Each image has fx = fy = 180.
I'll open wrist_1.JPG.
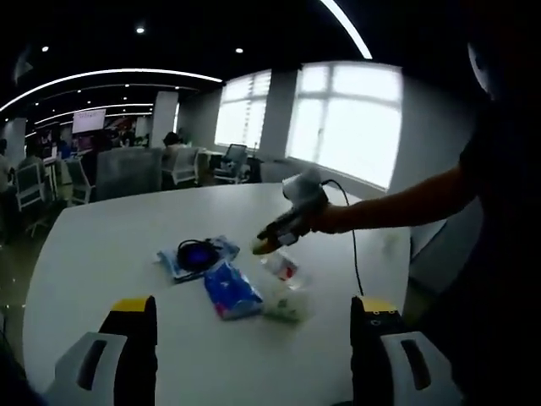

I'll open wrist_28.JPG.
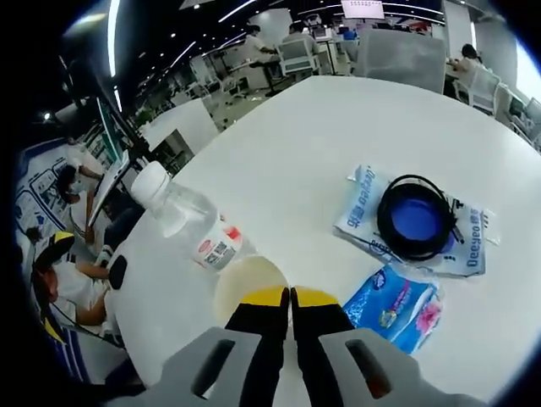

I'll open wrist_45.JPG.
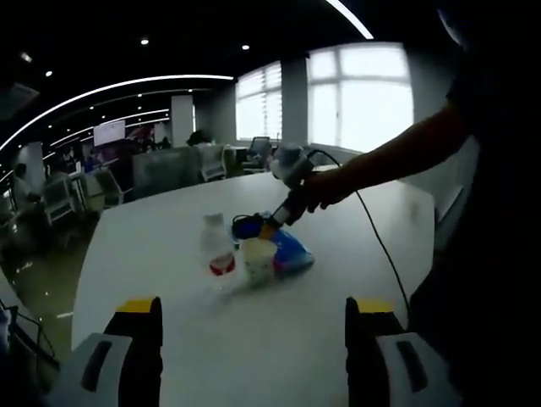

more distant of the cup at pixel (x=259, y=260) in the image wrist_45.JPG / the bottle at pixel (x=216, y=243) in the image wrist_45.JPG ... the cup
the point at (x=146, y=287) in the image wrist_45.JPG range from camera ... 34 centimetres
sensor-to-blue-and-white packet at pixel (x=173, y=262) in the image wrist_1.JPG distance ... 42 centimetres
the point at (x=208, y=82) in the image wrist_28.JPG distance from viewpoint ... 384 centimetres
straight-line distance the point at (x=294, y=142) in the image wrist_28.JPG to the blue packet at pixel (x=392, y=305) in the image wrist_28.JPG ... 36 centimetres
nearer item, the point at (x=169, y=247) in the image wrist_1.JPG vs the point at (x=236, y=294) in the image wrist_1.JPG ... the point at (x=236, y=294) in the image wrist_1.JPG
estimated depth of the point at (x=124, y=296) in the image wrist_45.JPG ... 30 centimetres
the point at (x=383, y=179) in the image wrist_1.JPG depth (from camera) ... 174 centimetres
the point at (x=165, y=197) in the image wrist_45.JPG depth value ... 89 centimetres
